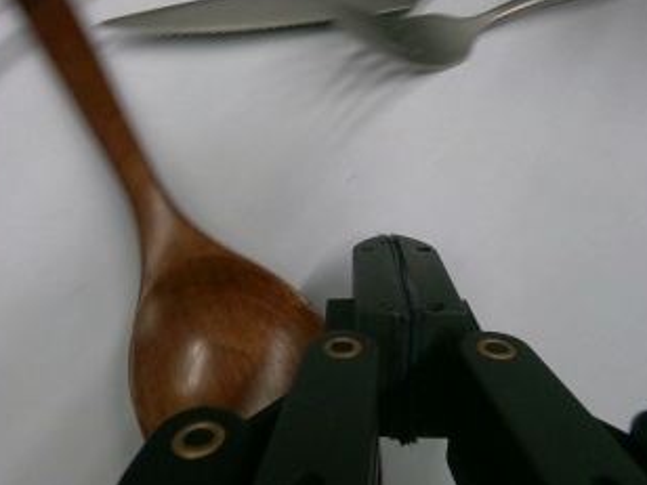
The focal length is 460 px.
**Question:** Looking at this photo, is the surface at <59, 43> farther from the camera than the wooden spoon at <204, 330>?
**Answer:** Yep

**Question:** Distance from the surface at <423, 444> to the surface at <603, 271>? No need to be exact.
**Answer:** Approximately 7 centimetres

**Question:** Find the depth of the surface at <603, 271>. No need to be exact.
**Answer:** Approximately 12 centimetres

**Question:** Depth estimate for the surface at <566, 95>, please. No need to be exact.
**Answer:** Approximately 14 centimetres

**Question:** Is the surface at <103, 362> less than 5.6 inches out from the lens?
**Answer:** Yep

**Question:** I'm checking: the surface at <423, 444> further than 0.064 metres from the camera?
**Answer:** Yep

